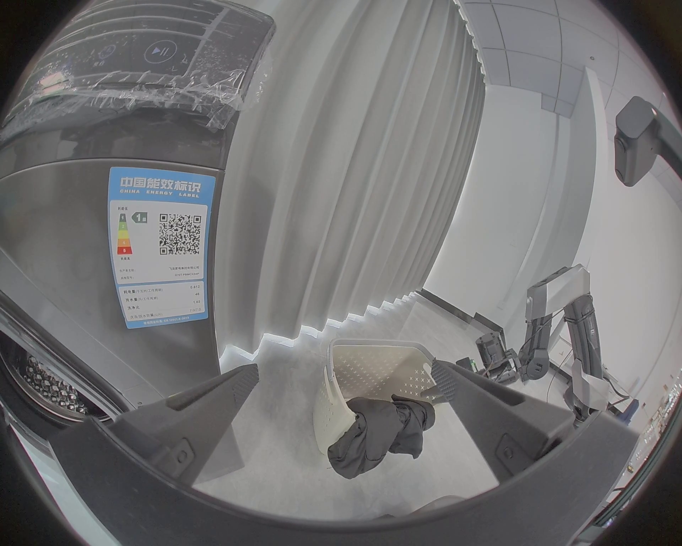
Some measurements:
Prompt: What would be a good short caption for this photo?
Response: Robot gripper facing a laundry basket

Prompt: Compute the norm of the vector from the spot at x=184, y=217 to the basket at x=368, y=348.
Response: 23.5 inches.

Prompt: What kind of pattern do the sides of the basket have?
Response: Its sides are dotted with rows of small round holes.

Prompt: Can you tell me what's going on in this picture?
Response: A fisheye view from between two dark gripper jaws shows a pale laundry basket with dark fabric hanging over its rim, next to a grey washing machine, a long pleated curtain and another robot arm.

